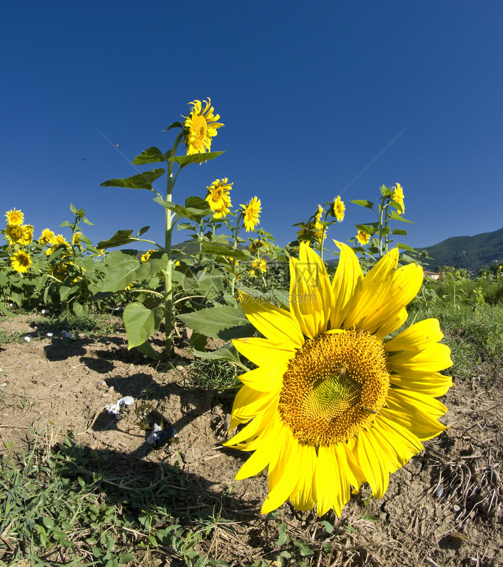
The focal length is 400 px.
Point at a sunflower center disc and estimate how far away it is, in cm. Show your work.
Pixel: (334, 387)
Edge pixels: (295, 436), (374, 336)
Span in pixels = √((374 - 295)² + (436 - 336)²) = 127 px
Real span ≈ 10.9 cm
Depth = focal length × real span / span in pixels = 400 × 10.9 / 127 = 34.3 cm
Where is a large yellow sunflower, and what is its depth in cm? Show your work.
Pixel: (338, 381)
Edge pixels: (296, 507), (389, 252)
Span in pixels = √((389 - 296)² + (507 - 252)²) = 271 px
Real span ≈ 23.1 cm
Depth = focal length × real span / span in pixels = 400 × 23.1 / 271 = 34.1 cm
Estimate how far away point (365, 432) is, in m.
0.368
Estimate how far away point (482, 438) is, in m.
0.467
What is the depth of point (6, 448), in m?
0.471
